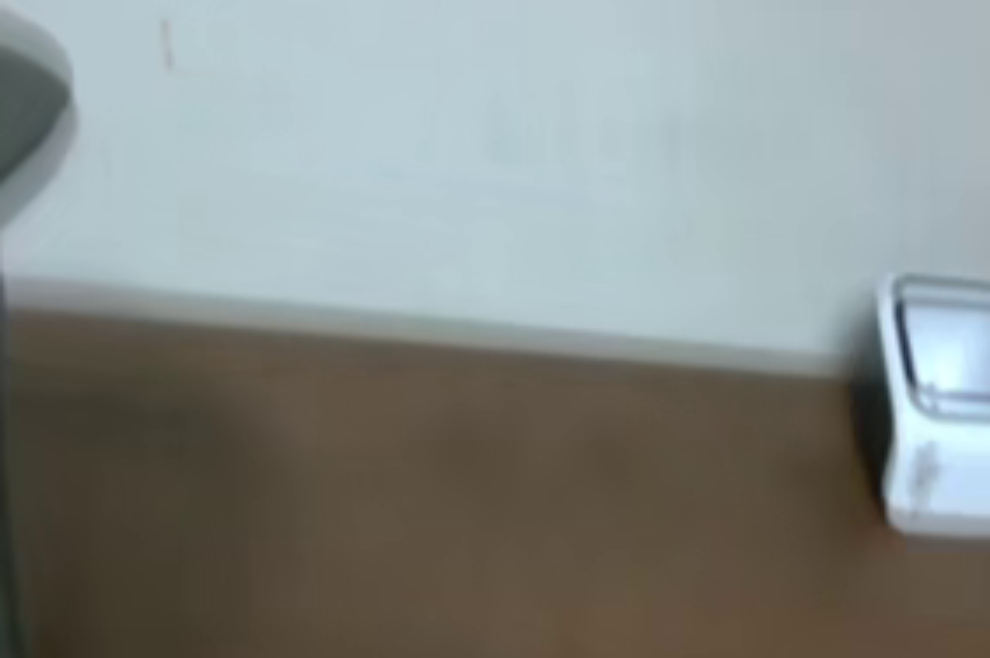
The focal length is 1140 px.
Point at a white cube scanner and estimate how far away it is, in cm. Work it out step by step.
Pixel: (963, 418)
Endpoints: (960, 281), (960, 533)
Span in the image = 533 − 281 = 252 px
True span ≈ 13.7 cm
Distance = focal length × true span ÷ span in the image = 1140 × 13.7 ÷ 252 = 62.0 cm
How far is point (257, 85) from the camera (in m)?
0.599
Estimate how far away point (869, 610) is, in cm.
54.9
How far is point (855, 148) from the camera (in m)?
0.627
